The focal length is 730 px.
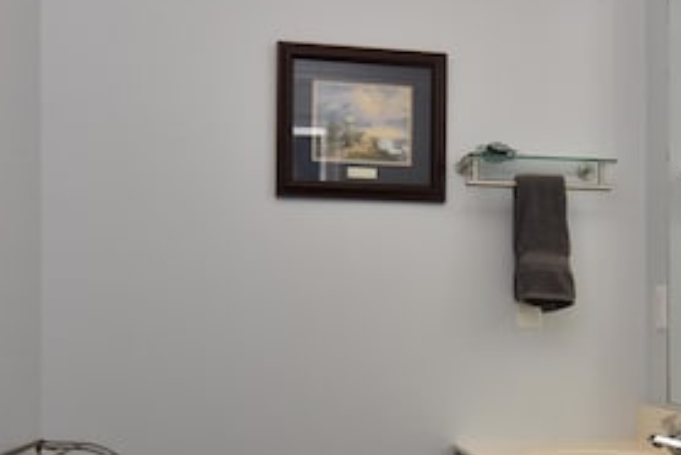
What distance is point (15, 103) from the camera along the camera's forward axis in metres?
1.82

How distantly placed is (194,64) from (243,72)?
0.40ft

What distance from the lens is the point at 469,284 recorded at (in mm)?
1985

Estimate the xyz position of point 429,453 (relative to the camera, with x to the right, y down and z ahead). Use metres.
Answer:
(0.24, 0.62, 1.91)

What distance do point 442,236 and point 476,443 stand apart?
58 centimetres

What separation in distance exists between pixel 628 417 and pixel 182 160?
1.41 meters

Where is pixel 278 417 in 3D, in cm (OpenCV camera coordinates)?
(-16, 50, 191)

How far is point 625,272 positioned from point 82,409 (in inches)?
59.4

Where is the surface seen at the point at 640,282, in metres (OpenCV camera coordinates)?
(0.87, 0.16, 2.01)

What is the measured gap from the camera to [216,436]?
1.90m

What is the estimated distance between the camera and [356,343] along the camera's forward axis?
6.38 ft

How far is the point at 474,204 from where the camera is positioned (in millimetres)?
2015

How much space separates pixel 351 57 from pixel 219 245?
0.61m

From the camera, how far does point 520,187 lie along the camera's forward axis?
6.36 ft

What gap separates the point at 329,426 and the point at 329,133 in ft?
2.56

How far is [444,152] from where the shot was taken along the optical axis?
2.00m

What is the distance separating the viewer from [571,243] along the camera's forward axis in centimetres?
200

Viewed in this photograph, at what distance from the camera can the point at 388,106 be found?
2025 mm
